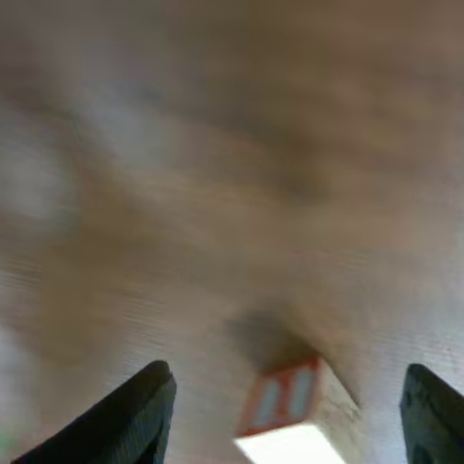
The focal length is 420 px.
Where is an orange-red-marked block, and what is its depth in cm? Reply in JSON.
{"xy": [291, 406], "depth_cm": 13.7}
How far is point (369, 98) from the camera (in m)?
0.110
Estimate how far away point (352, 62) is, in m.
0.107
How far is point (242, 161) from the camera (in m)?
0.125
